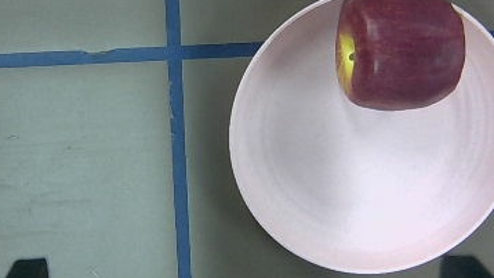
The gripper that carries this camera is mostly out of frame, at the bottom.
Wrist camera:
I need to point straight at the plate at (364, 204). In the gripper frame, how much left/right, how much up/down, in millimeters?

104 millimeters right / 87 millimeters down

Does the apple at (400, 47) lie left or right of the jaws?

right

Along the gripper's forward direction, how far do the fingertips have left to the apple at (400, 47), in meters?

0.232 meters

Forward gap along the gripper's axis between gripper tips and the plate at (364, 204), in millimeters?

301 millimeters

